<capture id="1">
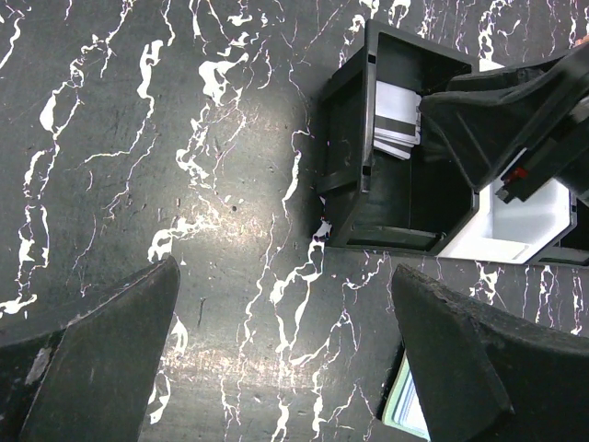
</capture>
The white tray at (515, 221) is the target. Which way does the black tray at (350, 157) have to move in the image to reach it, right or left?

right

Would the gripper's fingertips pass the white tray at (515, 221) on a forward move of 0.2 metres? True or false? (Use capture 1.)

true

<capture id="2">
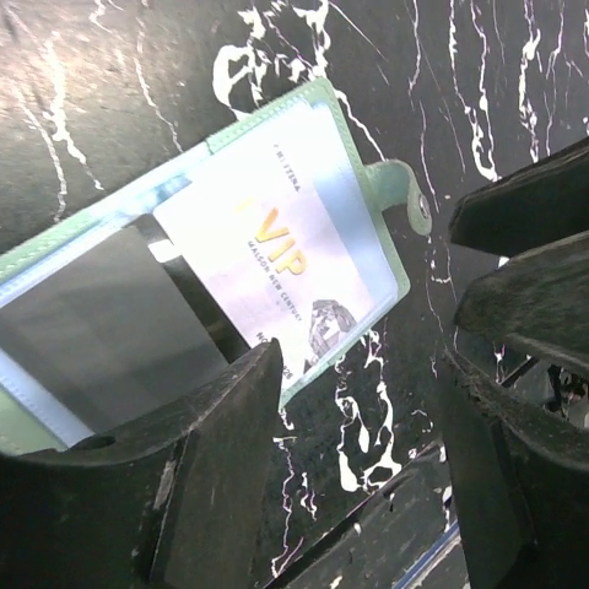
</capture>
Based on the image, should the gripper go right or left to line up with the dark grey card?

left

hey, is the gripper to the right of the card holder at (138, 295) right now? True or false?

true

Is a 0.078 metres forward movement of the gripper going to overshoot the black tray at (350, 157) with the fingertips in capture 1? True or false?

false

